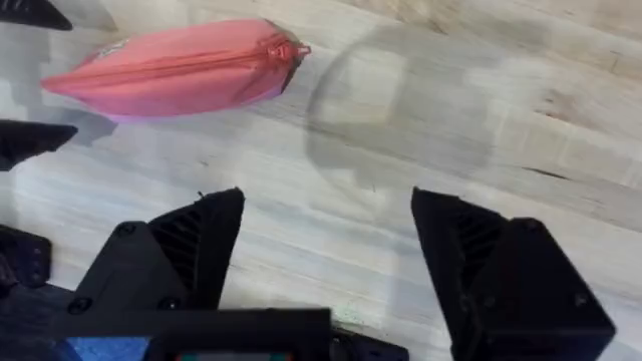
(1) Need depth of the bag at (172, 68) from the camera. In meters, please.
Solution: 0.322 m
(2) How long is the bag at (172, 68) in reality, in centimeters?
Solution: 23.9 cm
